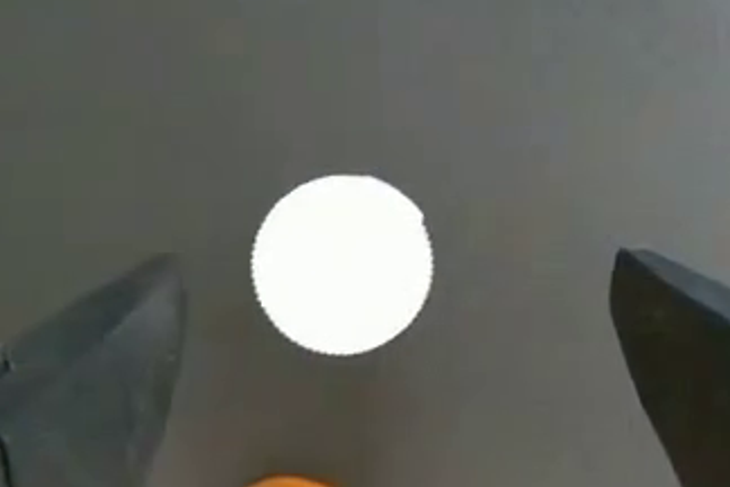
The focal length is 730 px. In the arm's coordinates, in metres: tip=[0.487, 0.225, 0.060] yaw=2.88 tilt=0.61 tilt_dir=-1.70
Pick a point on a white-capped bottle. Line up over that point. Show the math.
White-capped bottle: at (341, 262)
Where the gripper would land: (417, 289)
Error right in the image ≈ -0.011 m
Error up in the image ≈ 0.003 m
Image right, in the arm's axes = (cos(yaw), sin(yaw)) = (cos(2.88), sin(2.88)) = (-0.966, 0.259)
Image up, in the arm's axes = (-sin(yaw), cos(yaw)) = (-0.259, -0.966)
Move = error right × image right + error up × image up = -0.011 × (-0.966, 0.259) + 0.003 × (-0.259, -0.966) = (0.010, -0.006) m
Target = tip + move = (0.487, 0.225) + (0.010, -0.006) = (0.497, 0.219) m
Length of the move = √(0.010² + (-0.006)²) = 0.012 m
Lined up already (within 0.02 m)? 0.012 < 0.02, so yes
